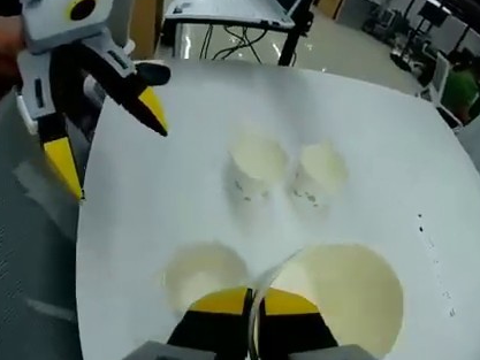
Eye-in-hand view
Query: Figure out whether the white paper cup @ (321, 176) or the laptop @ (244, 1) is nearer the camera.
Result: the white paper cup
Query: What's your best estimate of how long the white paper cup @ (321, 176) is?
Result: 9.5 centimeters
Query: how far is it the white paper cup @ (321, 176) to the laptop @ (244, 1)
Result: 46.9 centimeters
